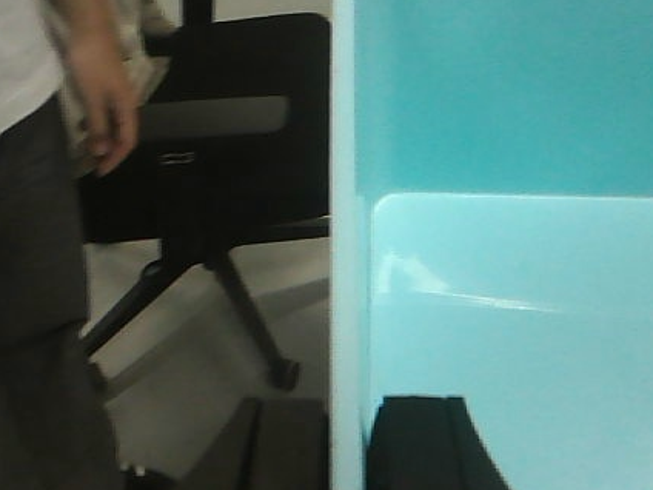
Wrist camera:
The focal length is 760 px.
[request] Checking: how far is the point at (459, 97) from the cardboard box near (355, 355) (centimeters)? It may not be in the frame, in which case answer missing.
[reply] missing
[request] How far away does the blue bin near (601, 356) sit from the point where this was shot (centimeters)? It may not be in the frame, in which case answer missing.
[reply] The blue bin near (601, 356) sits about 22.8 cm away.
